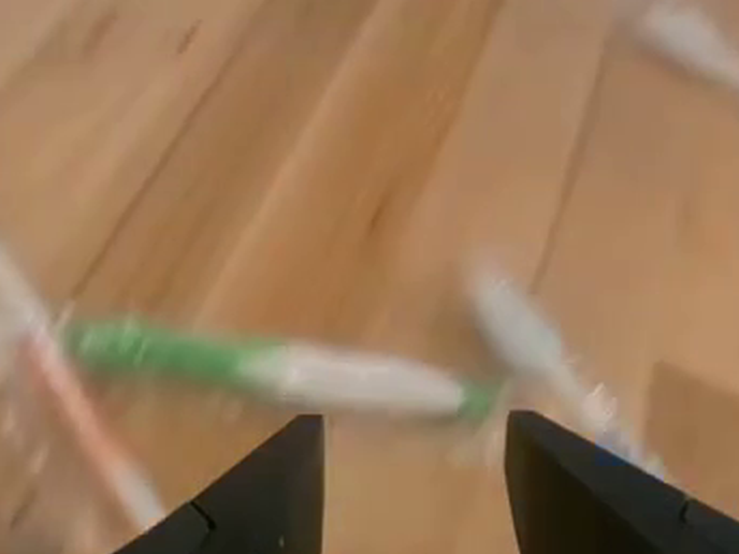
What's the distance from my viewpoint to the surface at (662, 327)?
The camera is 0.225m from the surface at (662, 327).

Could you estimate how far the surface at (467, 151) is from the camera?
It's roughly 0.242m from the lens.

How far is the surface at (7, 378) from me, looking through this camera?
The surface at (7, 378) sits about 0.172m away.

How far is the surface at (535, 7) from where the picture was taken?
Estimated at 0.286m.

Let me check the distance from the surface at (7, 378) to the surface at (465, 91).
Just about 0.177m.

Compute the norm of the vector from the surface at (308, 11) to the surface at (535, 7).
Around 0.095m, point to point.

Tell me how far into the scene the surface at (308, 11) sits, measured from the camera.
That's 0.257m.

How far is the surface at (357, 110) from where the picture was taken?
Its depth is about 0.240m.

